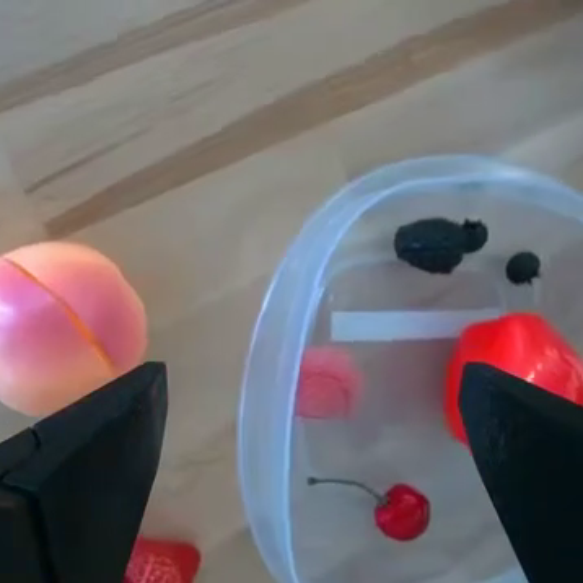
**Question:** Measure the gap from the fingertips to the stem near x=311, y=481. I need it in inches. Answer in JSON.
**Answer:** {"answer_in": 5.0}

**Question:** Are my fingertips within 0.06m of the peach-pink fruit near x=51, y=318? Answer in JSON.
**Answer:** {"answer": false}

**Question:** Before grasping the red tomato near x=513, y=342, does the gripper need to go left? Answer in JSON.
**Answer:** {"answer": false}

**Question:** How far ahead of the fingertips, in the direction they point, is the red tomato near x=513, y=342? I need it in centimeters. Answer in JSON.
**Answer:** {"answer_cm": 9.4}

